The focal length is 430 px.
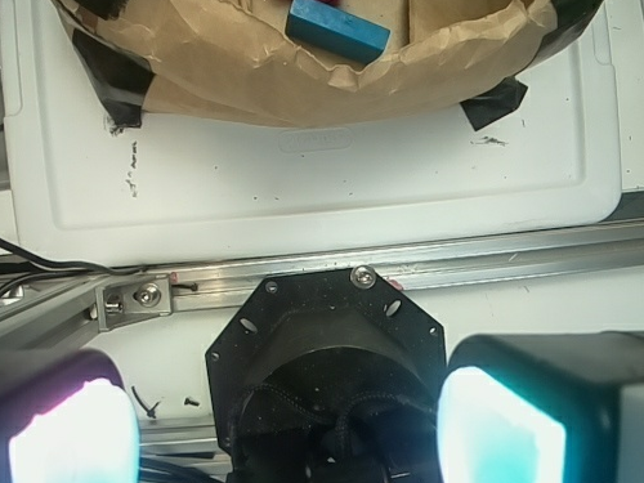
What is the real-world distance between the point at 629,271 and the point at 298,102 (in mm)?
268

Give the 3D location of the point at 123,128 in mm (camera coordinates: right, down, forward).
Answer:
(-133, -76, 271)

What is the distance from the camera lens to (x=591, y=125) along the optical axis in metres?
0.303

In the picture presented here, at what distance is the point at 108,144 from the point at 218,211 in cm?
8.8

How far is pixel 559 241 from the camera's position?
299mm

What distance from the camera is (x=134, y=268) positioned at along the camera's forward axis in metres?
0.271

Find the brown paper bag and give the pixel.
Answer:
[267, 67]

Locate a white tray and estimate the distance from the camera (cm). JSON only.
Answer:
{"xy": [307, 182], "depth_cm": 28.3}

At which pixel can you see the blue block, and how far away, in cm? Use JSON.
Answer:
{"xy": [338, 27], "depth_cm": 25.3}

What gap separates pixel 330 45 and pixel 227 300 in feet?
0.583

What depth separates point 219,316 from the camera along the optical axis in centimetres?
27.9

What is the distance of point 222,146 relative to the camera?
278mm

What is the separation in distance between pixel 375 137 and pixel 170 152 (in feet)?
0.452

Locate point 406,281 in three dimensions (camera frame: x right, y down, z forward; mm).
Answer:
(56, 26, 289)

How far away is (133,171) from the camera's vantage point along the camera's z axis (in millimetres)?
272

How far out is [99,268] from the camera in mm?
268

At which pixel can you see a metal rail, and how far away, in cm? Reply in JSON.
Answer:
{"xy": [421, 265], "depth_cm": 29.0}

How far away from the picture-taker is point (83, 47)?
187 mm
